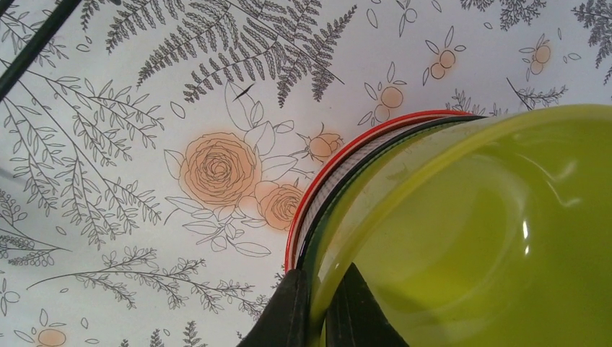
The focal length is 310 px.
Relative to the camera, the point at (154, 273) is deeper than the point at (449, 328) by 3 centimeters.
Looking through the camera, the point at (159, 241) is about 16 centimeters away.
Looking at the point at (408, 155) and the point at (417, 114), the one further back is the point at (417, 114).
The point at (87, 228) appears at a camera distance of 16 centimeters.
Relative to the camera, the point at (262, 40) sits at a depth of 15 centimeters.
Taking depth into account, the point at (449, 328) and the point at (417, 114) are 11 centimeters apart.
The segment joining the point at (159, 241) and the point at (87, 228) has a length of 3 centimeters.
